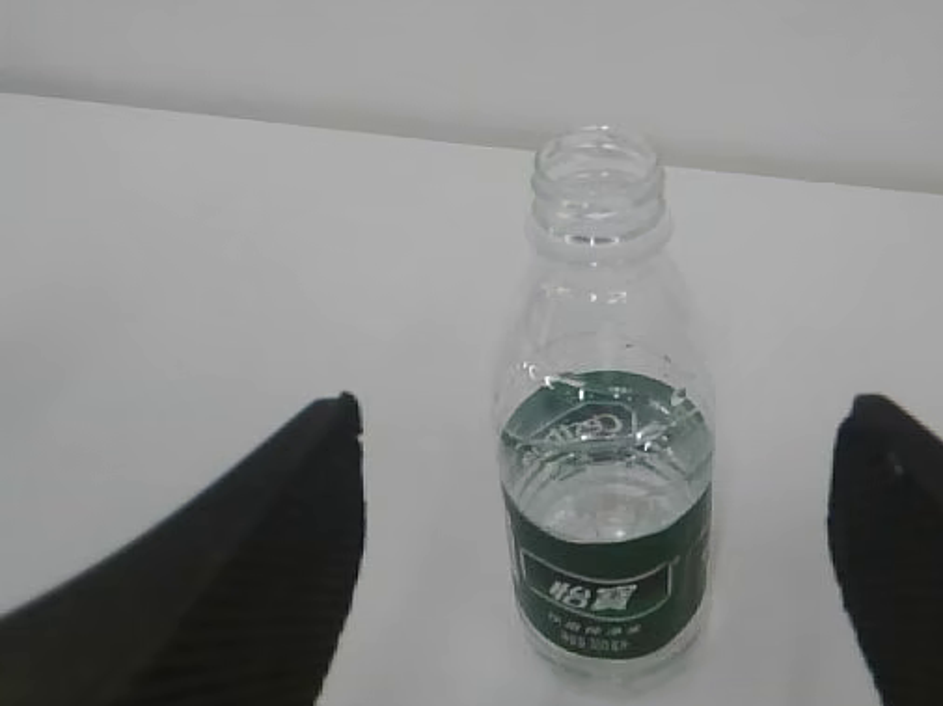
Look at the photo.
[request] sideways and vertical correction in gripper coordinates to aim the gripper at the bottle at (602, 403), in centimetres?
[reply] 0.4 centimetres right and 5.7 centimetres down
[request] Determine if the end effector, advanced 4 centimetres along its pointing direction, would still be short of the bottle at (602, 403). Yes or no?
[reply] yes
